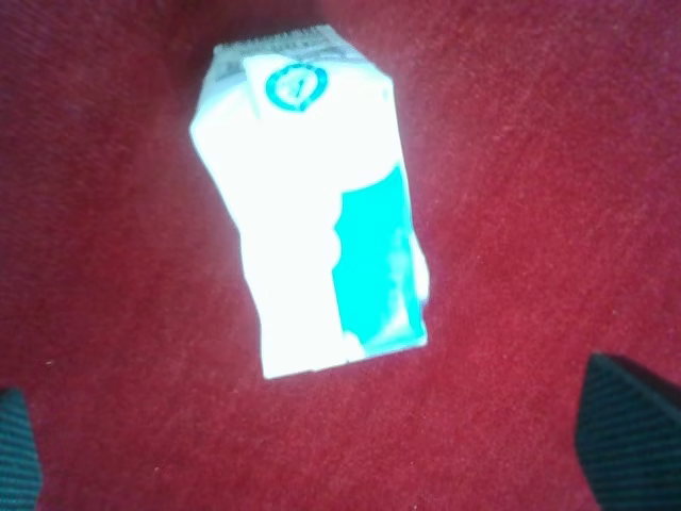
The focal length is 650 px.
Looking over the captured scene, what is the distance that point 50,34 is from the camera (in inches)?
8.52

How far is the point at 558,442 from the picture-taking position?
1.059 ft

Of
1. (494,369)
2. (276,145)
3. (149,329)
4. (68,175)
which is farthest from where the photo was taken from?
(494,369)

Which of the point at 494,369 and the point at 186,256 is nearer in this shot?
the point at 186,256

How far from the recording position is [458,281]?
27.6 centimetres

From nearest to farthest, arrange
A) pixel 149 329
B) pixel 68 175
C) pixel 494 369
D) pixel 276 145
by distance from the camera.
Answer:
pixel 276 145
pixel 68 175
pixel 149 329
pixel 494 369

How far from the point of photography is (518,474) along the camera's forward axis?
32.8 cm

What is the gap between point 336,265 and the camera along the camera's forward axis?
5.90 inches

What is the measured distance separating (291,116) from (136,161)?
0.121 meters

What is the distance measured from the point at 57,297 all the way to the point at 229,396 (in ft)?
0.265

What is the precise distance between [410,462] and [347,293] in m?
0.187

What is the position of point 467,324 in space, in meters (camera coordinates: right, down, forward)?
(0.053, 0.024, 0.286)

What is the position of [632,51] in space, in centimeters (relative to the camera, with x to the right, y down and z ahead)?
(10.7, -8.1, 24.7)

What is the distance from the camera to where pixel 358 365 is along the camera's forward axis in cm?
28.7

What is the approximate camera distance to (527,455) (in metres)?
0.324

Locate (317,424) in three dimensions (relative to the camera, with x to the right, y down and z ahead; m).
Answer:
(-0.013, 0.071, 0.297)

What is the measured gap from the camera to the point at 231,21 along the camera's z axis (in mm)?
222

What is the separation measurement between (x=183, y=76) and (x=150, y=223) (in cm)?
5.6

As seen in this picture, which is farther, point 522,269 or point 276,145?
point 522,269

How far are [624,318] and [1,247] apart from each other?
260mm

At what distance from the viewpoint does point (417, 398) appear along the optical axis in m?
0.299

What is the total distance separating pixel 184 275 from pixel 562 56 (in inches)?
6.50

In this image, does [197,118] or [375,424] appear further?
[375,424]
